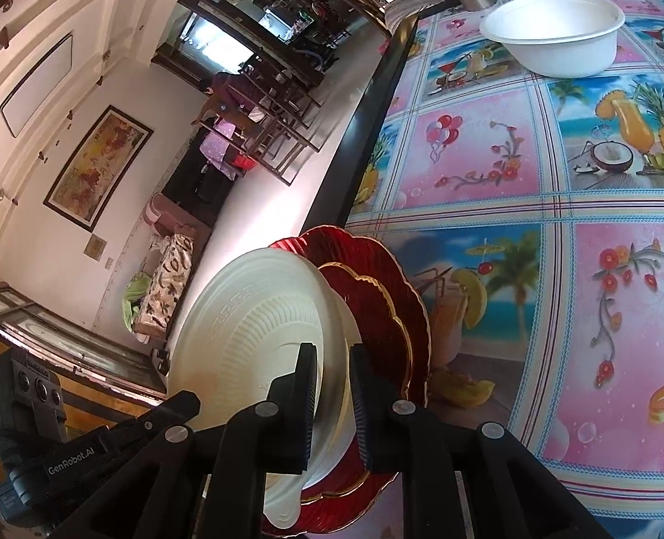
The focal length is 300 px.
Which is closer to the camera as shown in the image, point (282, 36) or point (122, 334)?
point (122, 334)

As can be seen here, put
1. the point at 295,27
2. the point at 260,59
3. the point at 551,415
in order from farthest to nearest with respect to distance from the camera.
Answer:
1. the point at 295,27
2. the point at 260,59
3. the point at 551,415

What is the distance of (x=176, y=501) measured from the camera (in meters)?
0.042

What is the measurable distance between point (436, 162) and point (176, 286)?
355.1cm

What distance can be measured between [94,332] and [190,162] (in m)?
2.843

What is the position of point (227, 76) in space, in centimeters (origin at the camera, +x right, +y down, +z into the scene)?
(-99.3, -185.7, 226.2)

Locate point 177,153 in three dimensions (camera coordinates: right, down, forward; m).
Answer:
(-2.440, -1.856, 3.982)

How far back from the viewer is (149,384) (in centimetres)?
261.2

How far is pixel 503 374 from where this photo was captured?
0.125 meters

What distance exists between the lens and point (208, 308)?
19.3 centimetres

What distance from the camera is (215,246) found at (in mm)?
3208

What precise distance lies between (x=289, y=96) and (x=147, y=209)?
2.331 meters

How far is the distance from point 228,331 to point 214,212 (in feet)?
12.986

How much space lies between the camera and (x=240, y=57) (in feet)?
11.564

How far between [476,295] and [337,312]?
0.091 m

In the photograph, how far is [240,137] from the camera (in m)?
2.232

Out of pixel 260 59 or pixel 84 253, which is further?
pixel 84 253

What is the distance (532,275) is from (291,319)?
5.75 inches

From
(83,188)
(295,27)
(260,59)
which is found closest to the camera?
(260,59)

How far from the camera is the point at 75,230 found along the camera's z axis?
9.698ft

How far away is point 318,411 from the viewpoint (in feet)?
0.326

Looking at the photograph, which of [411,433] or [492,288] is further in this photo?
[492,288]

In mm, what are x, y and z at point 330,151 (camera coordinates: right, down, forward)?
(-7, -931, 2211)
